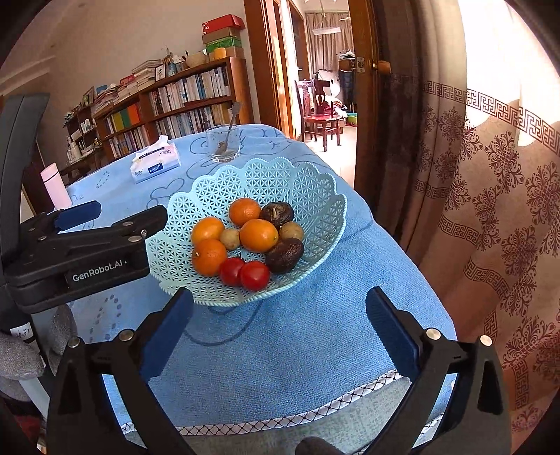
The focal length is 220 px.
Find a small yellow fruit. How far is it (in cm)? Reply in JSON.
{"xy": [230, 236], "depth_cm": 22.4}
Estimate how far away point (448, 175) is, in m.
0.61
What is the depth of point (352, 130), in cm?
333.5
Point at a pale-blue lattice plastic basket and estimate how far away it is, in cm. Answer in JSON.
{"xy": [310, 191], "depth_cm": 25.2}
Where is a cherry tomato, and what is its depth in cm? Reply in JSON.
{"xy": [255, 274], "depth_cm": 18.1}
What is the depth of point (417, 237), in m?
0.82
